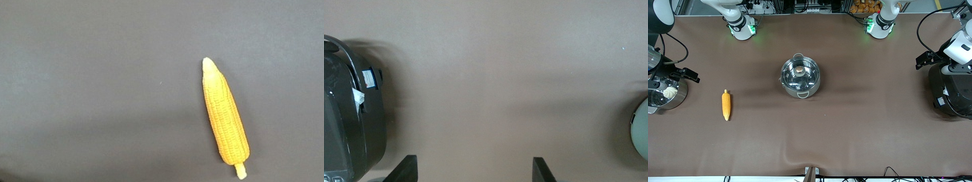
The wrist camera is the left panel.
<question>need width of the corn @ (225, 119)</question>
<answer>50 mm</answer>
<question>how big is the corn @ (225, 119) lengthwise</question>
<answer>214 mm</answer>
<question>Estimate how far from the lens the corn @ (225, 119) is.</question>
<answer>501 mm</answer>
